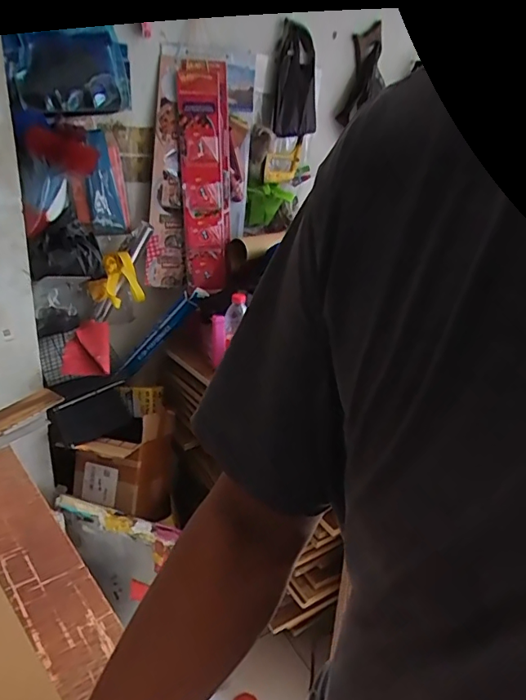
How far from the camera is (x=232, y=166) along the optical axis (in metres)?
1.356

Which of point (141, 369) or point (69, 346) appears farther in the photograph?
point (141, 369)

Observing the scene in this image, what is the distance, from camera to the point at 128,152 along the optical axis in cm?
124.6

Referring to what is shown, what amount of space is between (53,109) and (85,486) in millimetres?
915

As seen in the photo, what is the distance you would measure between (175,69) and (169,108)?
8.5 cm

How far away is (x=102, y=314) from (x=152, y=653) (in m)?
1.106

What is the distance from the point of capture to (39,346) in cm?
127.8

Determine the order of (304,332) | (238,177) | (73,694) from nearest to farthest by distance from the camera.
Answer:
(304,332)
(73,694)
(238,177)

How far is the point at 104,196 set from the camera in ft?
4.064

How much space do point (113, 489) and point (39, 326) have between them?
1.523 ft

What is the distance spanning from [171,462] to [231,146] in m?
0.877

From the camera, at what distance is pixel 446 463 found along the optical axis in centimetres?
21.9

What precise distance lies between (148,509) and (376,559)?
49.92 inches

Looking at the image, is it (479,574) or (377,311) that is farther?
(377,311)

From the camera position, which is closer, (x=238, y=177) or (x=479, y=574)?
(x=479, y=574)

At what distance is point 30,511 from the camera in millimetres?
729

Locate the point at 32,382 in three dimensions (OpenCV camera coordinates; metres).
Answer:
(-0.576, 0.080, 1.274)

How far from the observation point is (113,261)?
1.321m

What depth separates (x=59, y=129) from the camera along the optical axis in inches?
42.92

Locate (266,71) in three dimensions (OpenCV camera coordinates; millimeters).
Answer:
(10, -752, 1378)

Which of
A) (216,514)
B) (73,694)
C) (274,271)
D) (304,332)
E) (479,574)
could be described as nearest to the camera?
(479,574)

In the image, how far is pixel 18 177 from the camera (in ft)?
3.421

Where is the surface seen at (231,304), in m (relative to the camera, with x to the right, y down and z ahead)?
(-0.074, -0.106, 1.199)
